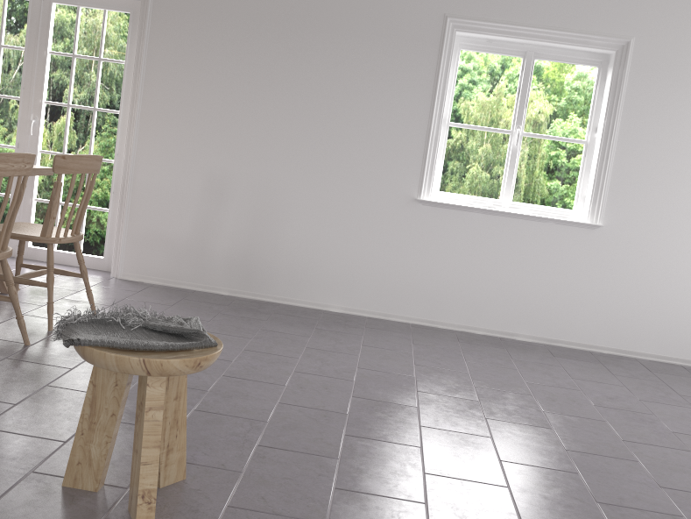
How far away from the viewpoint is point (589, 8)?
5.07 metres

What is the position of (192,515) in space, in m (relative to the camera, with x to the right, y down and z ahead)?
(-0.44, 0.73, 2.24)

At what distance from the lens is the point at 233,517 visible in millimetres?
2268

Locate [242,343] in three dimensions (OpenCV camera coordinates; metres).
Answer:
(-0.56, 0.45, 4.22)

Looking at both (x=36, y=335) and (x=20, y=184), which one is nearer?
(x=20, y=184)

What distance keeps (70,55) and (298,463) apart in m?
3.99

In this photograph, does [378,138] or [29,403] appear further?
[378,138]

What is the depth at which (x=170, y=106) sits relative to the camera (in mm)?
5328

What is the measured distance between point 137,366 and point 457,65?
3.91 meters

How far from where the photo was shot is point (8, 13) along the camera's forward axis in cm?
554

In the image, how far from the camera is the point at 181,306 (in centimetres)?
490

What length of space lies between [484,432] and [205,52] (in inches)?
129

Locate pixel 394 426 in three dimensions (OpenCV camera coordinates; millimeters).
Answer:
(203, 691, 3249)

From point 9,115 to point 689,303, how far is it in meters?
4.98

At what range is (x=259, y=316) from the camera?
16.2ft

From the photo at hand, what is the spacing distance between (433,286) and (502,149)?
1.07 metres

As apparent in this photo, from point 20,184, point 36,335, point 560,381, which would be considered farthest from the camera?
point 560,381

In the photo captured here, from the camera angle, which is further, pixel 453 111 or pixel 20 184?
pixel 453 111

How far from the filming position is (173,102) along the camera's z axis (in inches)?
210

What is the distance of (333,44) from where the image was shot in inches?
205

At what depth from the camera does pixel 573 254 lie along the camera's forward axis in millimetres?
5273

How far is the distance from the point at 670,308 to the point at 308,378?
2819 mm

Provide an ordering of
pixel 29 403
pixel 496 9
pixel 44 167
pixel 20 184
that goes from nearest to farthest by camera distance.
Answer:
pixel 29 403 < pixel 20 184 < pixel 44 167 < pixel 496 9
